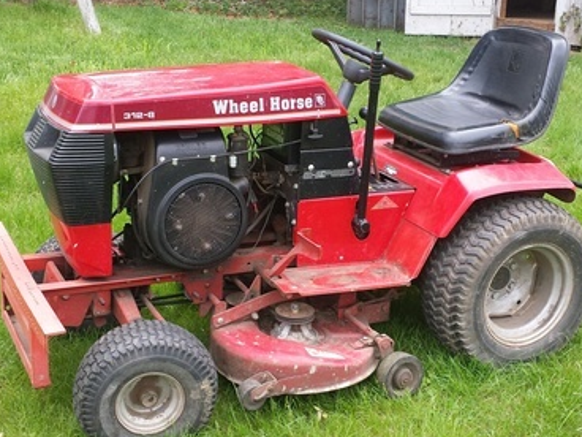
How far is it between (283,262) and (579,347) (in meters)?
1.35

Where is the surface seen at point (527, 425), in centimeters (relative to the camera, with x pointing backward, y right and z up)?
(-348, 86, -75)

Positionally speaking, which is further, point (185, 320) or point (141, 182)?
point (185, 320)

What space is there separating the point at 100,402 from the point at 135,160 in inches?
34.3

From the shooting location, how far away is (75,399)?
3.23m

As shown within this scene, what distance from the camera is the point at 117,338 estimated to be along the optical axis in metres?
3.25

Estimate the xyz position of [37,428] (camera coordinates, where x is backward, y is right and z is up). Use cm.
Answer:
(-344, -90, -74)

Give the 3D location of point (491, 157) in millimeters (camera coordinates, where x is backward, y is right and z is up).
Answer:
(-3947, 823, 250)

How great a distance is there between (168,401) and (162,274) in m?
0.51

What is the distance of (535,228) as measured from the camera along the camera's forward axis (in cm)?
378

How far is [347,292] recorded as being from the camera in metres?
3.75

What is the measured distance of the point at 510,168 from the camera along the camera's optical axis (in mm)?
3906

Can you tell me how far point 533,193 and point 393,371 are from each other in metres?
0.99

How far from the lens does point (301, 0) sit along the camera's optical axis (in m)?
15.7

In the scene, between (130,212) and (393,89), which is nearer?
(130,212)

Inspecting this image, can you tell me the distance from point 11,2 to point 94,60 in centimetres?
527

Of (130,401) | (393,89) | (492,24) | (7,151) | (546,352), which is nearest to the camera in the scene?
(130,401)

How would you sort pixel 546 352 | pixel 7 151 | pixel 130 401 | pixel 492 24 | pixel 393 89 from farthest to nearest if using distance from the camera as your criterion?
1. pixel 492 24
2. pixel 393 89
3. pixel 7 151
4. pixel 546 352
5. pixel 130 401

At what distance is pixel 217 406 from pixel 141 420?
35 centimetres

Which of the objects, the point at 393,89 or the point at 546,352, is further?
the point at 393,89

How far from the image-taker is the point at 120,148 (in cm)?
345

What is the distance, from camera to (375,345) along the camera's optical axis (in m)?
3.64

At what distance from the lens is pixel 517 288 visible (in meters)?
4.12
